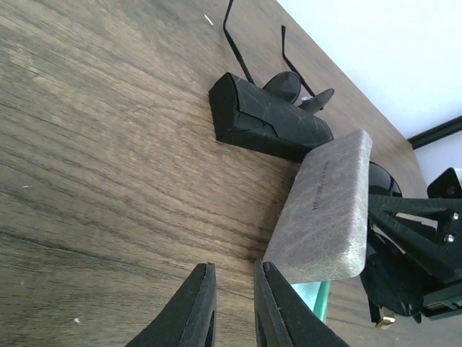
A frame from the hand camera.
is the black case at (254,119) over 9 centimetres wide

no

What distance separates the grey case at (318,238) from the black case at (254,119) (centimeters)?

11.6 centimetres

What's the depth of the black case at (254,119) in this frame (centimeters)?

24.4 centimetres

